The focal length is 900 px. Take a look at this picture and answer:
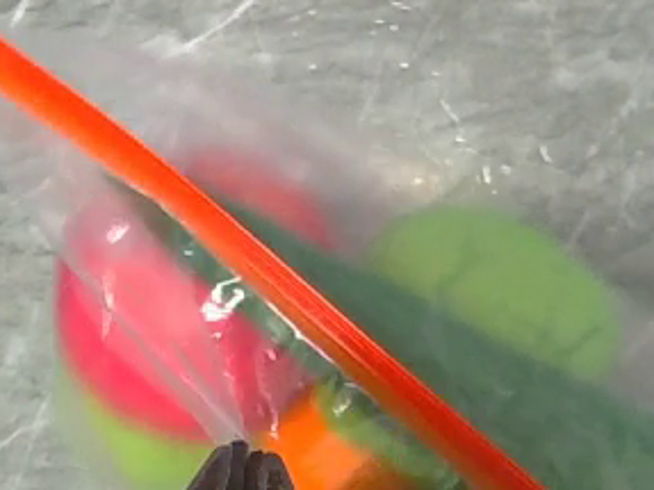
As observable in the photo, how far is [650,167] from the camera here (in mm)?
340

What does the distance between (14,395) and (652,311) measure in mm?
260

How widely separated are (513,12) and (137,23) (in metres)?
0.144

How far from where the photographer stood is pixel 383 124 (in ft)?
1.151

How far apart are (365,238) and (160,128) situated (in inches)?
3.63

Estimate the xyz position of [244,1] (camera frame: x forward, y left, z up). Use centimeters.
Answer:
(35.6, 3.2, 9.2)

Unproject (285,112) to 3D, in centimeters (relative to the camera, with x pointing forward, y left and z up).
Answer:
(35.5, 1.6, 5.0)

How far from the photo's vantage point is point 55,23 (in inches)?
14.36

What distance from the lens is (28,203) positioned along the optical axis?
36.7cm

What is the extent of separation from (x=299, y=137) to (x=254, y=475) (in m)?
0.240

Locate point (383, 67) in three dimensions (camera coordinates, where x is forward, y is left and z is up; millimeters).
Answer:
(350, -21, 66)

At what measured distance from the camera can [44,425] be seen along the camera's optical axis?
1.206ft

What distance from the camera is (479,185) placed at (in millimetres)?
347

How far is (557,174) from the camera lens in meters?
0.344

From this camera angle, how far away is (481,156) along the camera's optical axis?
34.7 cm

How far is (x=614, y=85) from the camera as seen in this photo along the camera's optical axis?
341 millimetres

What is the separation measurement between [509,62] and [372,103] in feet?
0.172
